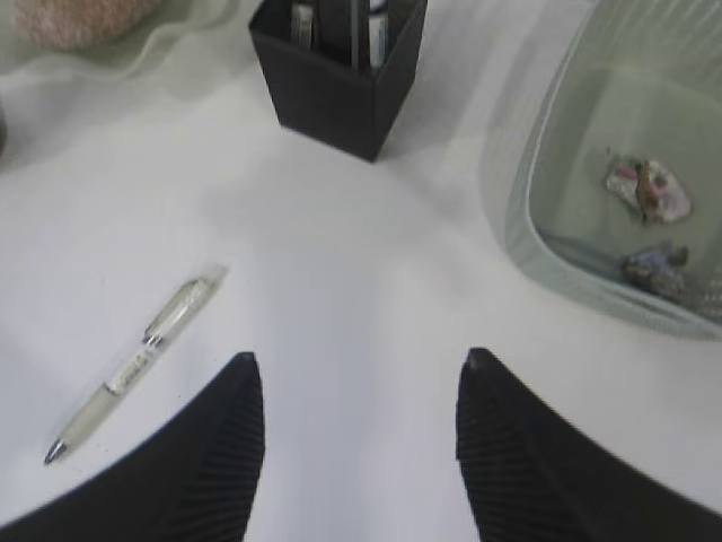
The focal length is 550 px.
> From where this photo was taken, how far away is the pen at (137, 366) (centimetres)? Reply in plain English.
33.2 centimeters.
> Less than 3 centimeters between the lens and the surface at (668, 504)? True or false?
False.
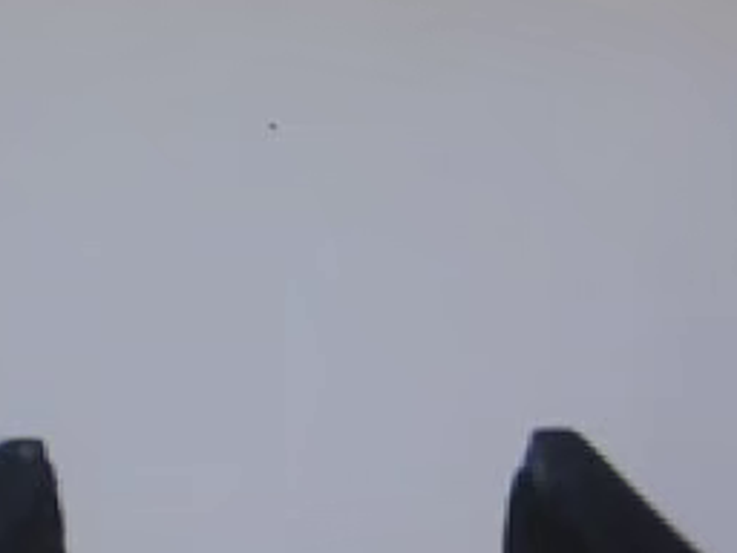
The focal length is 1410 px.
> From where this photo was taken, how far away is the surface at (643, 324) (centimetres)? Reply in plain English.
39.2 centimeters.
> Less than 15 centimeters between the lens and the surface at (735, 548)? True or false?
False.
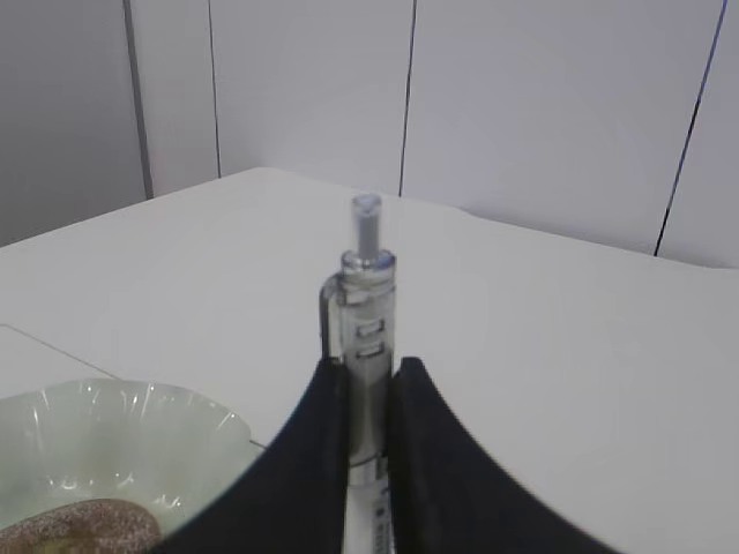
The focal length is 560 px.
> From where this photo was taken, how far away is the surface at (666, 248) (centimetres)? Reply in plain English.
80.5 centimeters.
> Less than 200 centimeters between the lens and the surface at (119, 110)? True or false?
True.
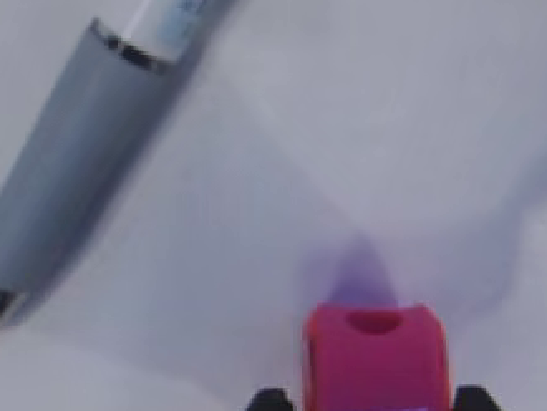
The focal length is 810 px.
> From where this photo was taken, how far away is the pen at (88, 176) (centimetres)? Reply in plain English.
11.8 centimeters.
> Less than 20 centimeters between the lens and the surface at (40, 262)? True or false?
True.
